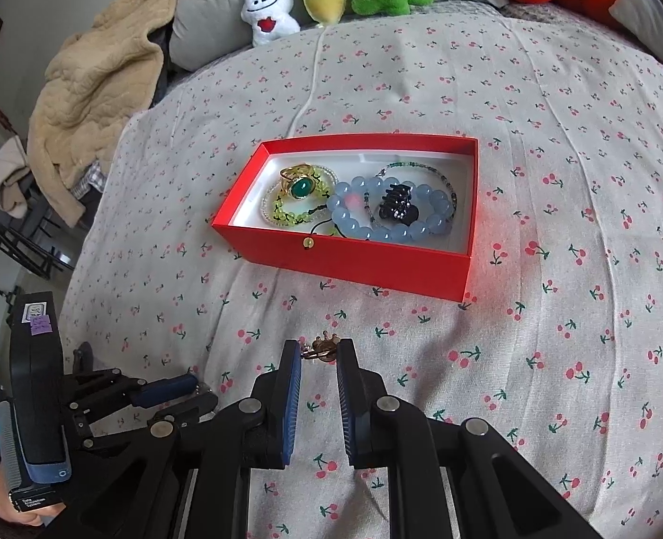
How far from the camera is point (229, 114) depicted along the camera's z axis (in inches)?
15.38

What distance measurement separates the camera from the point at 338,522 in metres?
0.122

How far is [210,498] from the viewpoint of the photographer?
0.042 metres

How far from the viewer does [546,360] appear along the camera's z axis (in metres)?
0.132

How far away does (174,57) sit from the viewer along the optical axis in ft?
2.020

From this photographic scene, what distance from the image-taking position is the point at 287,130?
313 mm

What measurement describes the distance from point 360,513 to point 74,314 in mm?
506

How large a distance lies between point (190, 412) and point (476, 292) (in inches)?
8.34

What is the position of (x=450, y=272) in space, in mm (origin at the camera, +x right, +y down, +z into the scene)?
(63, 1, 146)

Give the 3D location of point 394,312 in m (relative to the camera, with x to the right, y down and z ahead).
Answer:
(0.041, 0.028, 0.185)

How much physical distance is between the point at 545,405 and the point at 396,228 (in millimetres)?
141

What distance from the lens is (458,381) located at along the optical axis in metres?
0.149

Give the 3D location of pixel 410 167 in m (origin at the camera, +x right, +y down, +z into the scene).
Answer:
(0.056, -0.071, 0.190)

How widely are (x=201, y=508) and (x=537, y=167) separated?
283 millimetres

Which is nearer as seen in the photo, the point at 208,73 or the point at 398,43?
the point at 398,43

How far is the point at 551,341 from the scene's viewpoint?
13.6 centimetres

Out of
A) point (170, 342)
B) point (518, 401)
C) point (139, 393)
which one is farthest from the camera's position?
point (170, 342)

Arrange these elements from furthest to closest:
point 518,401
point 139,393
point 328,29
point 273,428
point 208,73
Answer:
point 208,73, point 328,29, point 139,393, point 518,401, point 273,428

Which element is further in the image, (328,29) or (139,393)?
(328,29)

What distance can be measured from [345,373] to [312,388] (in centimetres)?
9.7

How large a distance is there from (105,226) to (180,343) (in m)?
0.477

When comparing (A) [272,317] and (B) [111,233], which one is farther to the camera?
(B) [111,233]

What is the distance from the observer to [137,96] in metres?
0.617
